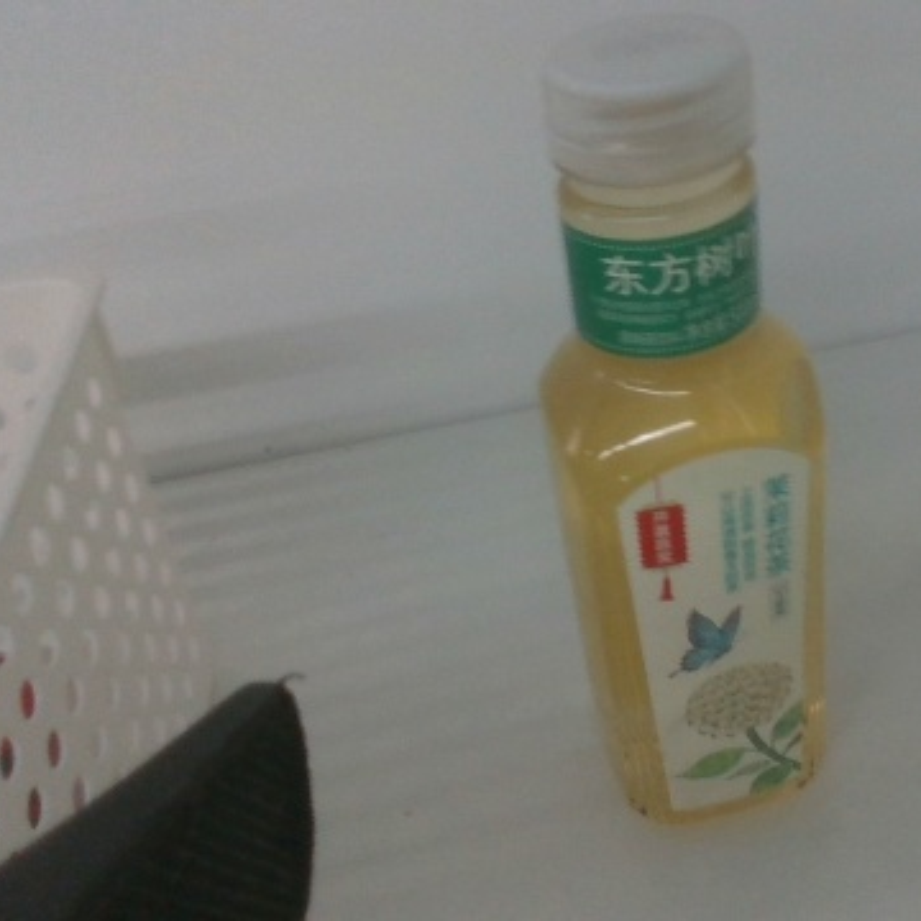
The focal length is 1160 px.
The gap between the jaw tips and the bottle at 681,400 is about 12.8 cm.
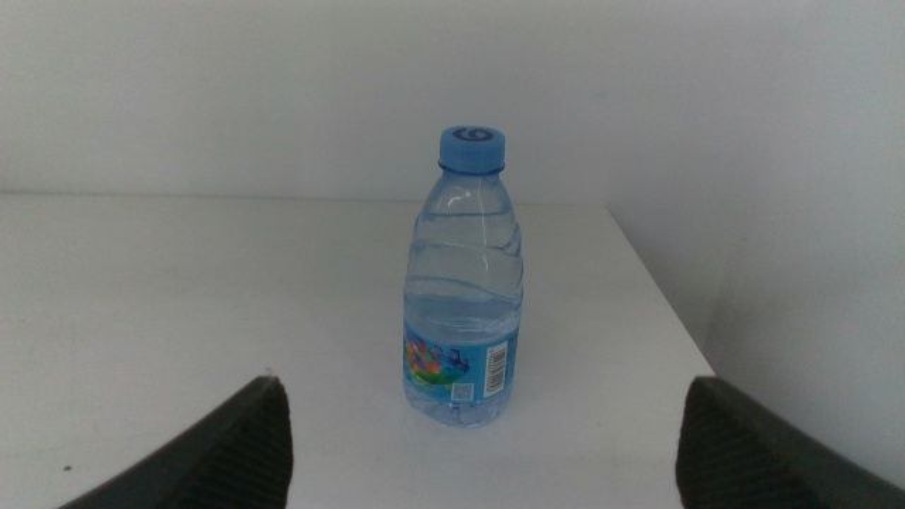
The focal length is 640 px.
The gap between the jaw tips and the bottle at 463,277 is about 20.7 cm.
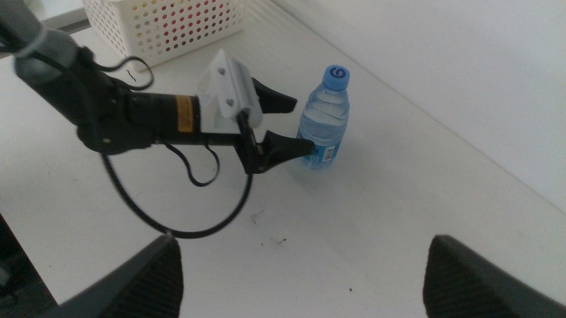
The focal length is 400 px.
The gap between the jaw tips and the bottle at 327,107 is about 39.4 cm.
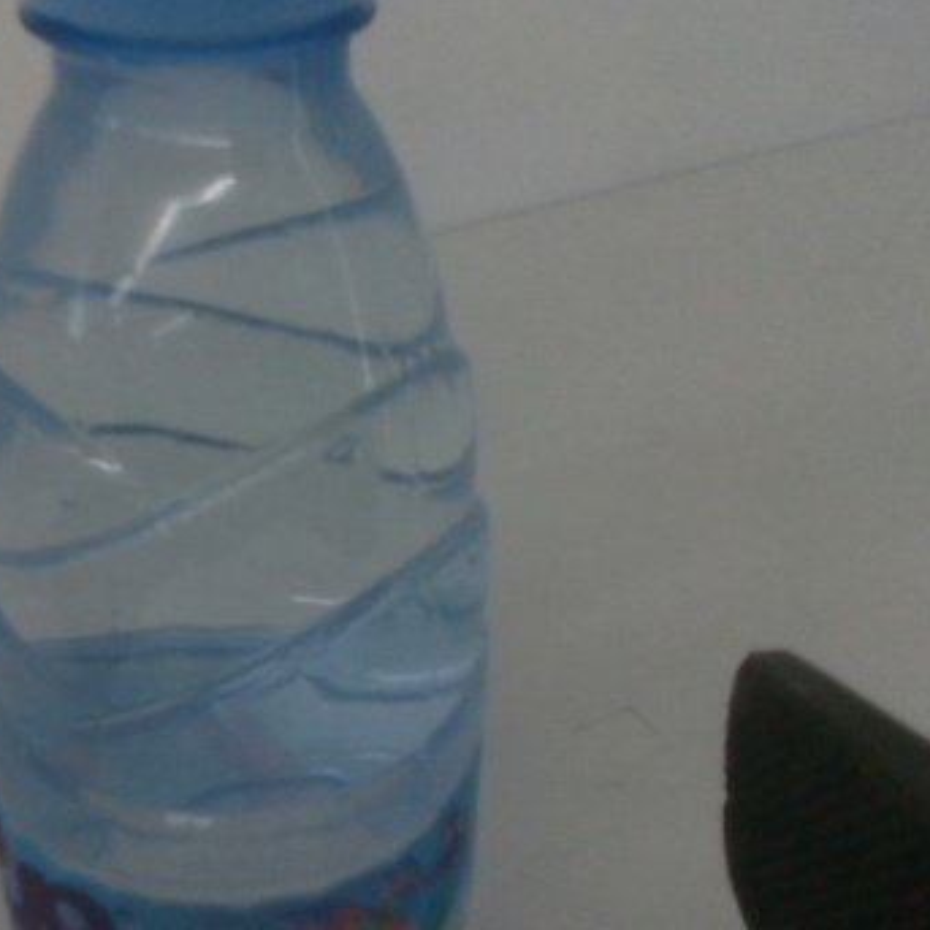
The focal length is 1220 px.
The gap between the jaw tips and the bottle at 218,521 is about 17.7 cm.
